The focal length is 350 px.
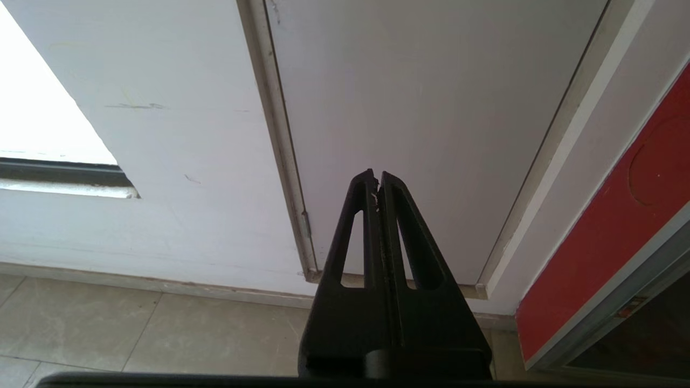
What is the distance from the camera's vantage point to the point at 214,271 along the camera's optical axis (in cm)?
113.3

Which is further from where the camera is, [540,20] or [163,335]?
[163,335]

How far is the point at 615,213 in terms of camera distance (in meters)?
0.618

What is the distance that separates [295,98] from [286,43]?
0.103 metres

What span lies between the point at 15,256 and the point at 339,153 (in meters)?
1.323

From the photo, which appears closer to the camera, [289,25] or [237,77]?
[289,25]

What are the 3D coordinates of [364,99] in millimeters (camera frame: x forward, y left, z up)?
(644, -35, 181)

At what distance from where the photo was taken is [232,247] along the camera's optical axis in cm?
101.0

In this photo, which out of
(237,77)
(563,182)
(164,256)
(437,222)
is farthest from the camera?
(164,256)

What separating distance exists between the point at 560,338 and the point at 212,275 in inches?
38.89

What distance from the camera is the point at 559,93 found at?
1.923ft

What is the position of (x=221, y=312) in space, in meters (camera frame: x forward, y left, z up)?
(1.218, 0.432, -0.398)

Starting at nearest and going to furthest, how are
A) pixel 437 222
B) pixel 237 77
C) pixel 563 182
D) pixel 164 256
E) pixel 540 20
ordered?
1. pixel 540 20
2. pixel 237 77
3. pixel 563 182
4. pixel 437 222
5. pixel 164 256

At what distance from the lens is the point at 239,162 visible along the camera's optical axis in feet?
2.490

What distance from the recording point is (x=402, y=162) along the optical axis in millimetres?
740

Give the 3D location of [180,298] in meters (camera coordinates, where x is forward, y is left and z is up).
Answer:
(1.254, 0.592, -0.362)

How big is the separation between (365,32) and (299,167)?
0.335 metres

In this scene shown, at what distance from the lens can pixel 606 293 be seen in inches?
24.69

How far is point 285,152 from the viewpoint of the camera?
76.3 centimetres

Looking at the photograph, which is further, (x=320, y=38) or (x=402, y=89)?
(x=402, y=89)

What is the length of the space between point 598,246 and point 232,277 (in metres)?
0.995

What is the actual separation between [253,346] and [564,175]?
3.298ft

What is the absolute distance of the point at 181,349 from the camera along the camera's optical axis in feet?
3.735
